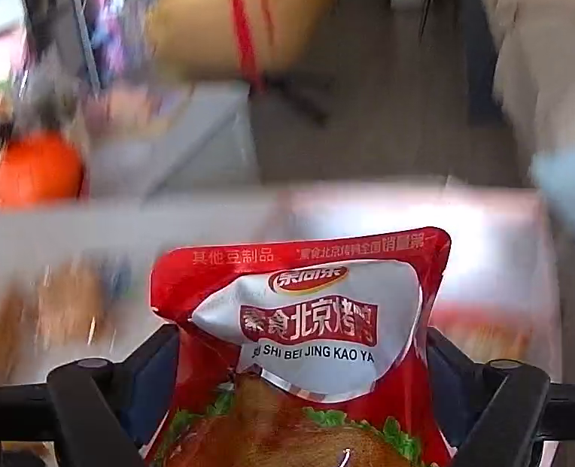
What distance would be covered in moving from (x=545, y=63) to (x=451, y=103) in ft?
3.423

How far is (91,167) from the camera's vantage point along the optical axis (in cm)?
100.6

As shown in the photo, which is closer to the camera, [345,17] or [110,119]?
[110,119]

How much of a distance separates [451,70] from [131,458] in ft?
8.677

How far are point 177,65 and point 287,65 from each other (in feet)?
1.330

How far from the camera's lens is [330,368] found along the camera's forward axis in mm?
118

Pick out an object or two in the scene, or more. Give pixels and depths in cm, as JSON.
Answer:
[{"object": "red pouch", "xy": [301, 344], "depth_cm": 12.0}, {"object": "worktop", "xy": [214, 216], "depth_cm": 53.9}]

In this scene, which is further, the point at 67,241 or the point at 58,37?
the point at 58,37

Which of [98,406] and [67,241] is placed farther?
[67,241]

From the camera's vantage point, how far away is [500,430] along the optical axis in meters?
0.070

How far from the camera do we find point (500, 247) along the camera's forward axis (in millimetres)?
381

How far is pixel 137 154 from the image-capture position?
103.1cm

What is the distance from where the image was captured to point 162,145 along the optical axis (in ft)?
3.472

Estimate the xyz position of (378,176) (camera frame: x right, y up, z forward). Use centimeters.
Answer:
(28.0, 17.6, 171.2)

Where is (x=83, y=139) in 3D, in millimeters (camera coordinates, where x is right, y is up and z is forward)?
(-381, 172, 985)

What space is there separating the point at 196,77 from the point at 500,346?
184.7 cm

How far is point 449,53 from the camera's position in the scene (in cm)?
269.6

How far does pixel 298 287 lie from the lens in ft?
0.404
